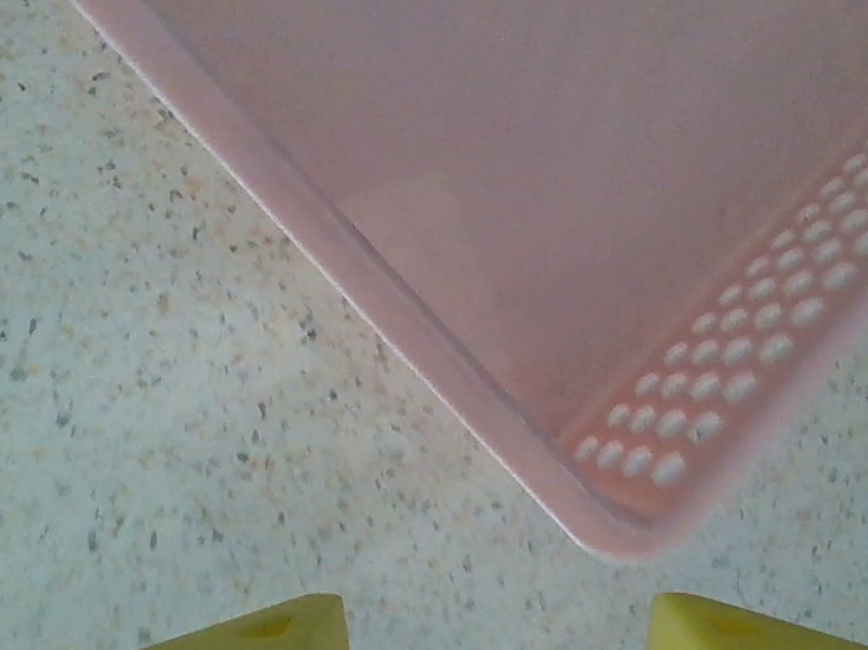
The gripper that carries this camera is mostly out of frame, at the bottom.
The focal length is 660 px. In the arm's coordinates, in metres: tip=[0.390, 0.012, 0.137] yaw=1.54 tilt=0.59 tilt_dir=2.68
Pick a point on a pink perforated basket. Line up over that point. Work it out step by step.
Pink perforated basket: pixel (617, 200)
Spot straight below the gripper: (392, 517)
Offset right in the image ≈ 0.080 m
Offset up in the image ≈ 0.110 m
Image right, in the arm's axes = (cos(yaw), sin(yaw)) = (cos(1.54), sin(1.54)) = (0.031, 1.000)
Image up, in the arm's axes = (-sin(yaw), cos(yaw)) = (-1.000, 0.031)
Move = offset right × image right + offset up × image up = 0.080 × (0.031, 1.000) + 0.110 × (-1.000, 0.031) = (-0.108, 0.083) m
Goal = tip + move = (0.390, 0.012) + (-0.108, 0.083) = (0.282, 0.095) m
Length of the move = √((-0.108)² + 0.083²) = 0.136 m
Lined up before moving (within 0.02 m)? 0.136 ≥ 0.02, so no
